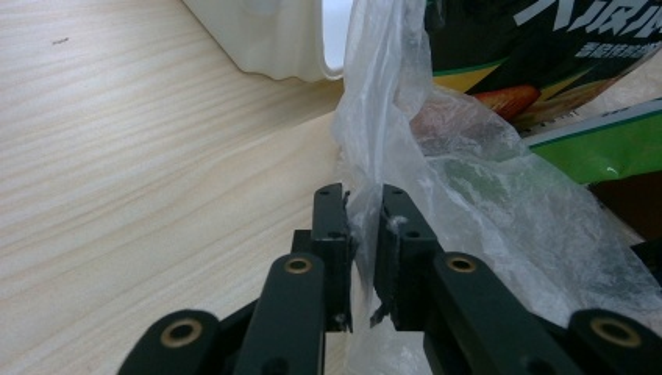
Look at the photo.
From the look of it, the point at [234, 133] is 19 cm from the camera.
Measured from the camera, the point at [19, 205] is 15 cm away.
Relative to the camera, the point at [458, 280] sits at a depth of 7 cm.
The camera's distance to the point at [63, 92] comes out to 18 cm.
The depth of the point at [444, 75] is 17 cm.
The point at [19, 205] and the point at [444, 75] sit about 20 cm from each other.
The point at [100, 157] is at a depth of 17 cm.
